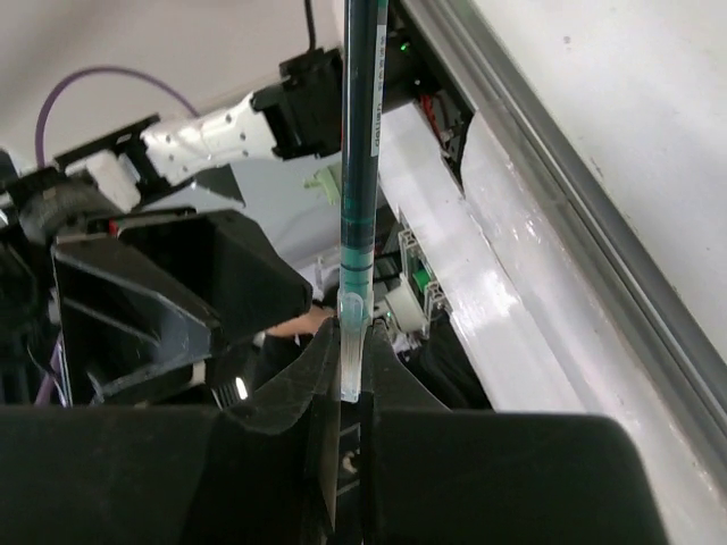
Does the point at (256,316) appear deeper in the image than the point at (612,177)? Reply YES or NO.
NO

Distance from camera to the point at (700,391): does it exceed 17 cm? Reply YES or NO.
YES

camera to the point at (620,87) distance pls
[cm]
20.1 cm or so.

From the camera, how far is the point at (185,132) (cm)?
I'd say 46.4 cm.

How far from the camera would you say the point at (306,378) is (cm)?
Roughly 9.1 cm.

